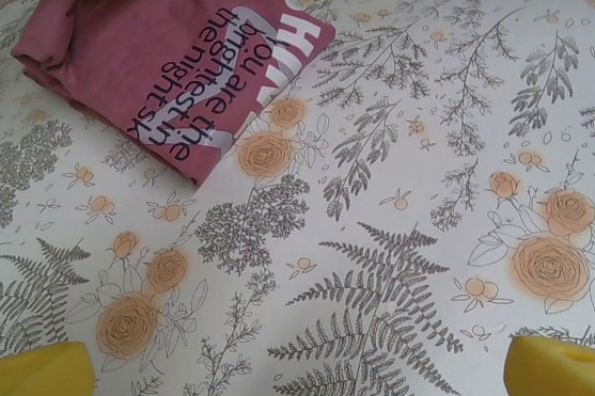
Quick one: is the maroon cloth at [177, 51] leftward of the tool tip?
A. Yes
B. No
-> A. Yes
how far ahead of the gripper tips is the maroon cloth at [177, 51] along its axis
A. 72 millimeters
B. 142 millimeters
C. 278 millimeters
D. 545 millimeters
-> C. 278 millimeters
